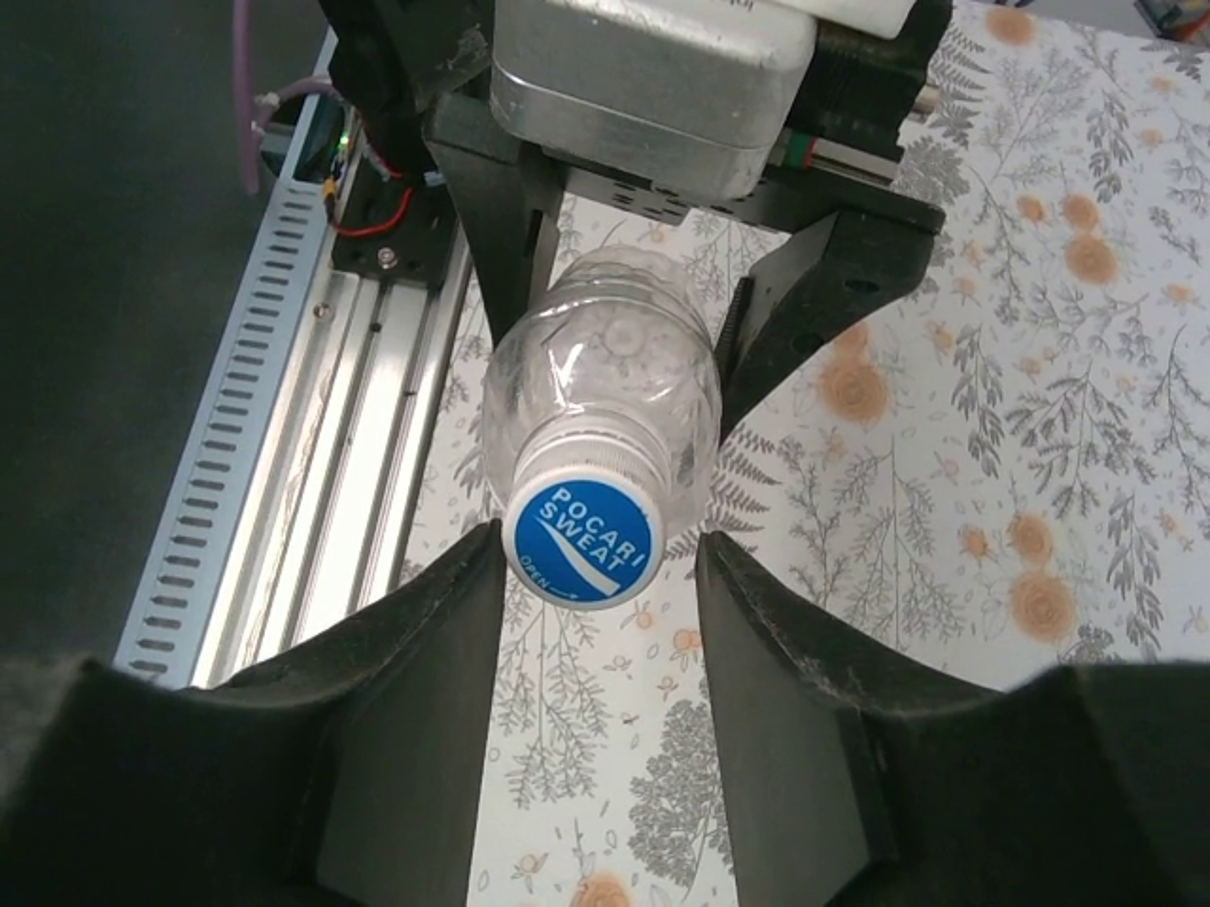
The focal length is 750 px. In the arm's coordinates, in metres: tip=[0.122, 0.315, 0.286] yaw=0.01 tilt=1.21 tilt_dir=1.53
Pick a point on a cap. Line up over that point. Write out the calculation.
Cap: pixel (585, 533)
Going straight down, the gripper lands at: (600, 546)
Offset right in the image ≈ -0.005 m
Offset up in the image ≈ -0.003 m
Image right, in the arm's axes = (cos(yaw), sin(yaw)) = (cos(0.01), sin(0.01)) = (1.000, 0.010)
Image up, in the arm's axes = (-sin(yaw), cos(yaw)) = (-0.010, 1.000)
Move = offset right × image right + offset up × image up = -0.005 × (1.000, 0.010) + (-0.003) × (-0.010, 1.000) = (-0.005, -0.003) m
New position = tip + move = (0.122, 0.315) + (-0.005, -0.003) = (0.117, 0.312) m
Distance to move = √((-0.005)² + (-0.003)²) = 0.006 m
Already lined up (within 0.02 m)? 0.006 < 0.02, so yes
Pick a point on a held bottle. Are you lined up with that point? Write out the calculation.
Held bottle: pixel (602, 393)
Going straight down, the gripper lands at: (600, 546)
Offset right in the image ≈ -0.001 m
Offset up in the image ≈ 0.031 m
Image right, in the arm's axes = (cos(yaw), sin(yaw)) = (cos(0.01), sin(0.01)) = (1.000, 0.010)
Image up, in the arm's axes = (-sin(yaw), cos(yaw)) = (-0.010, 1.000)
Move = offset right × image right + offset up × image up = -0.001 × (1.000, 0.010) + 0.031 × (-0.010, 1.000) = (-0.001, 0.031) m
New position = tip + move = (0.122, 0.315) + (-0.001, 0.031) = (0.121, 0.346) m
Distance to move = √((-0.001)² + 0.031²) = 0.031 m
Lined up (within 0.02 m)? 0.031 ≥ 0.02, so no
